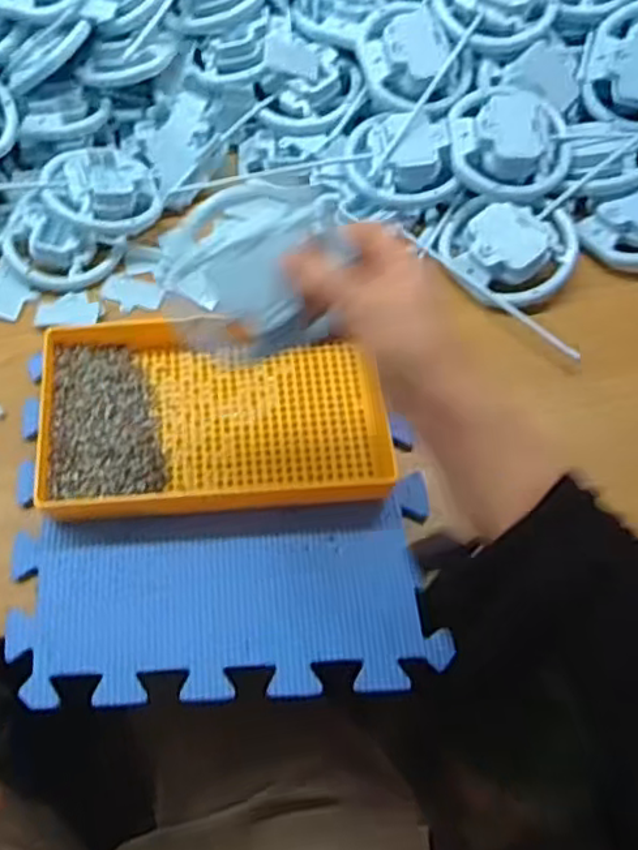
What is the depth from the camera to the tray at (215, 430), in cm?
57.4
